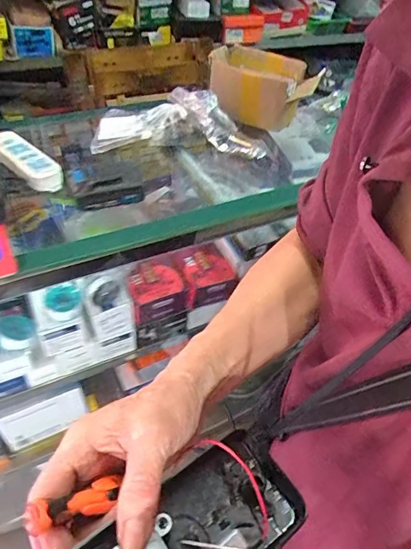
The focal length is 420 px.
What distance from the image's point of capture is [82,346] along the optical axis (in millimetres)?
738

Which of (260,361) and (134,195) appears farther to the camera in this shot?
(134,195)

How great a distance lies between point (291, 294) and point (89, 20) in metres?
1.861

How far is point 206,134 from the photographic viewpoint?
0.861 meters

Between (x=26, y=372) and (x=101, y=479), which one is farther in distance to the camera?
(x=26, y=372)

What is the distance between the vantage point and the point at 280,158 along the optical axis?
1120 millimetres

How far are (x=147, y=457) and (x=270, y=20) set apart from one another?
2485mm

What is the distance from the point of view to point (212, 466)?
0.296m

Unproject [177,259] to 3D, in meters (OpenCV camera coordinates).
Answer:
(-0.054, -0.028, 0.821)

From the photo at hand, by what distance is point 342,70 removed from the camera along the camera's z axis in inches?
98.11

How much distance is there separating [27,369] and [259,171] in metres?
0.735

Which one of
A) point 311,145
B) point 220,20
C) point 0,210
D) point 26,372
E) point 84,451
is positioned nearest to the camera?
point 84,451

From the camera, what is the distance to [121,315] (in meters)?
0.732

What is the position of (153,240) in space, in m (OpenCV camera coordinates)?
(-0.081, -0.053, 0.653)

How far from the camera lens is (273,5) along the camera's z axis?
2.257 meters

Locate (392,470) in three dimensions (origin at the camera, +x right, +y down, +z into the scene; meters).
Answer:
(0.114, 0.119, 0.257)

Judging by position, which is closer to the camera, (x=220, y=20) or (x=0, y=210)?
(x=0, y=210)

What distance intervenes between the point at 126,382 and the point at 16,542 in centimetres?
63.4

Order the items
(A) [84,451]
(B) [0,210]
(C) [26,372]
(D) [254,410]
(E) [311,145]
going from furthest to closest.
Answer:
(E) [311,145] → (C) [26,372] → (B) [0,210] → (D) [254,410] → (A) [84,451]

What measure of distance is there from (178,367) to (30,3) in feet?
6.072

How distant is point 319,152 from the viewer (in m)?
1.080

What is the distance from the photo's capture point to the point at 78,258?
60.5cm

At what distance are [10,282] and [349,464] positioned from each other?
0.475 meters
